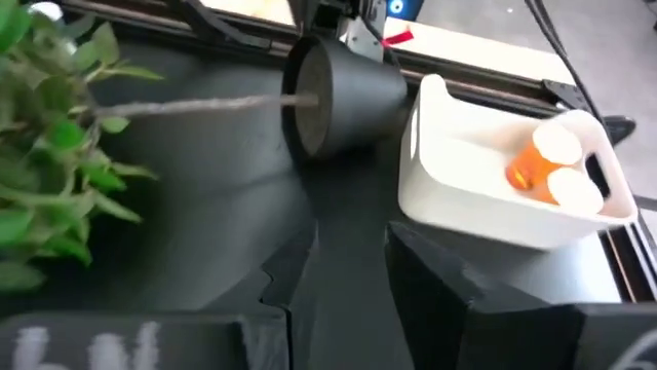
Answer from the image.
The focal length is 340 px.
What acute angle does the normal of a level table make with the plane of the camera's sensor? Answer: 56°
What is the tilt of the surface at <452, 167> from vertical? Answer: 87°
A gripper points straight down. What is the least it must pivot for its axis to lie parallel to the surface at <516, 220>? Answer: 6°
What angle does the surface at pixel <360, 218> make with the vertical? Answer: 90°
